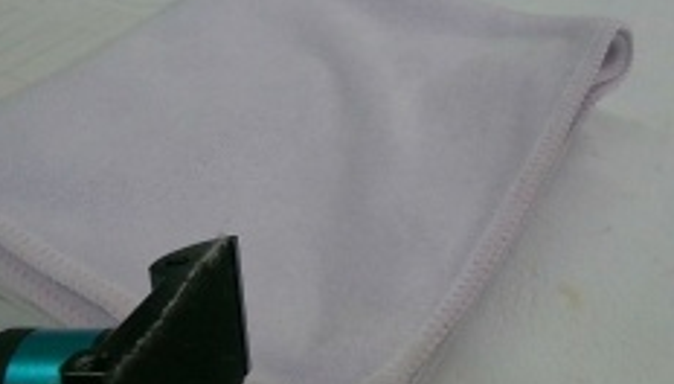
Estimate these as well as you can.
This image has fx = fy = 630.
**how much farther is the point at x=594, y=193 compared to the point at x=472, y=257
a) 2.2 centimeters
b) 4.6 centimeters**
b

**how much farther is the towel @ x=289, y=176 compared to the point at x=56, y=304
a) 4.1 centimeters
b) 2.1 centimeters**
a

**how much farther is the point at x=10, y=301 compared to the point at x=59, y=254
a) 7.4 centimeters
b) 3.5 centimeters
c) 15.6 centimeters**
b

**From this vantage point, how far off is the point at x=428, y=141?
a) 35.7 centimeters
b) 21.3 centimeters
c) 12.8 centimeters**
b

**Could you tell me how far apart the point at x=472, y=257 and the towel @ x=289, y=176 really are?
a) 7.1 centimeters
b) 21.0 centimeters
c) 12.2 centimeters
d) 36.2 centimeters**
a

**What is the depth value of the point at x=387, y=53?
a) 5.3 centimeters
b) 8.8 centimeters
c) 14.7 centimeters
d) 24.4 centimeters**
d

